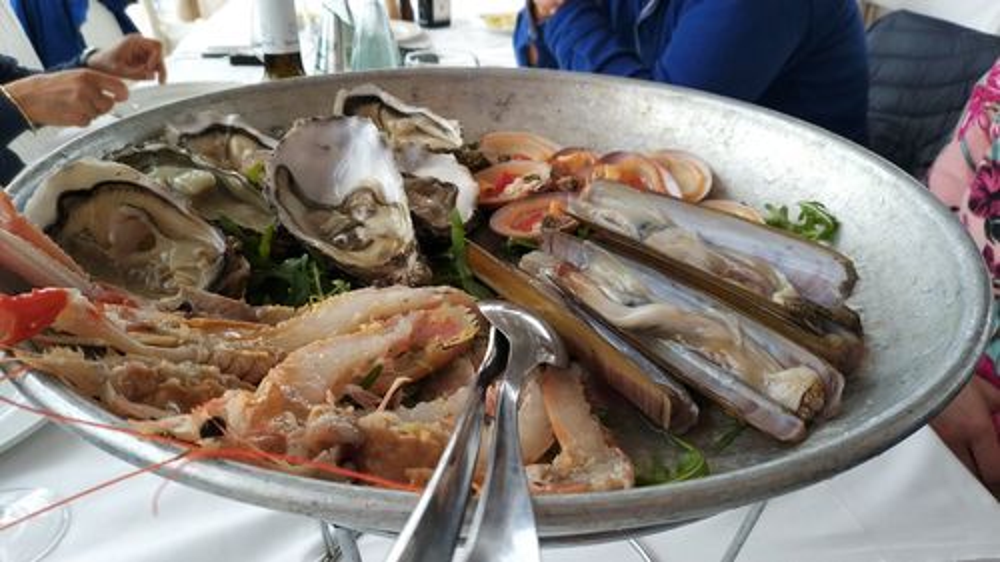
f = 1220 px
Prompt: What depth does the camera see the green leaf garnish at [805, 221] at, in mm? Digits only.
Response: 547

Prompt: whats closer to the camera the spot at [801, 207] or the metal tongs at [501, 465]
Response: metal tongs at [501, 465]

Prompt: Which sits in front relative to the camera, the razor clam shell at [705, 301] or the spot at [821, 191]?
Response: razor clam shell at [705, 301]

